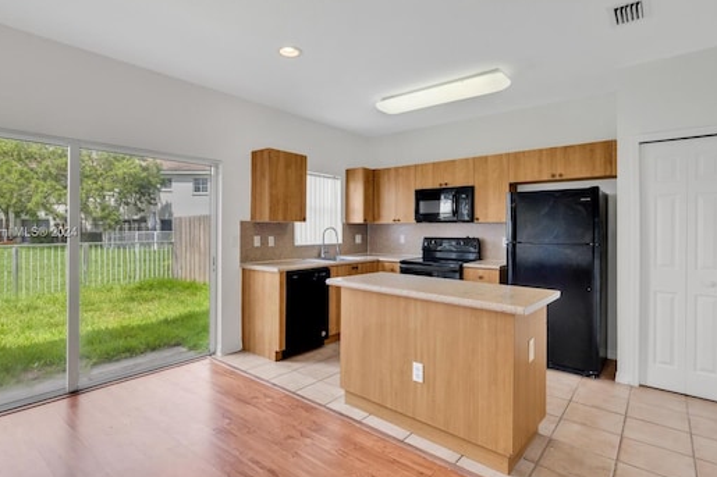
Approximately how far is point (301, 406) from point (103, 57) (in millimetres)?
3199

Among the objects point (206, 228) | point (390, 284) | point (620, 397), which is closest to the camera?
point (390, 284)

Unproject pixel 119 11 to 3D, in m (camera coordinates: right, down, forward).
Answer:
(-1.56, -1.47, 2.41)

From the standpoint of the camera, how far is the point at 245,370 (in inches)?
140

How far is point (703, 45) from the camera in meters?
2.92

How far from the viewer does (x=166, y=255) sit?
3.65m

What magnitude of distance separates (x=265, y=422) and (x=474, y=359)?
4.86 ft

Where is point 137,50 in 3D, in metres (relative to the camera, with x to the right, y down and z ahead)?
(-1.76, -1.49, 2.95)

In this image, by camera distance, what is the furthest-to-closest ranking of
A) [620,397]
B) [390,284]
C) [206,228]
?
[206,228]
[620,397]
[390,284]

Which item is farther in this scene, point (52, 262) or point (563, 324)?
point (563, 324)

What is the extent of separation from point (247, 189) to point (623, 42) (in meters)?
3.56

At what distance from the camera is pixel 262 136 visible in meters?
4.31

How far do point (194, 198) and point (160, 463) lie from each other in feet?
8.01

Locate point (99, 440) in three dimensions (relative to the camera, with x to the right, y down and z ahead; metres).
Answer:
(-1.61, 1.25, 2.34)

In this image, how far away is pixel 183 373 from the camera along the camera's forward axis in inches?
137

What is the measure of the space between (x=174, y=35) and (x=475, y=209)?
3.48 metres

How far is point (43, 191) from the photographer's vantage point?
9.40ft

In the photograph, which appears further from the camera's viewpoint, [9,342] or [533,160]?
[533,160]

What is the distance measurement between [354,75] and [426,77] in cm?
67

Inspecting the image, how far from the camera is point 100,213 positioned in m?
3.18

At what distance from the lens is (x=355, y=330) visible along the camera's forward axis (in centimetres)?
278

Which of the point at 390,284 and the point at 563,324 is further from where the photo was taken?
the point at 563,324

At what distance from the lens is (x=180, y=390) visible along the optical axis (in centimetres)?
311
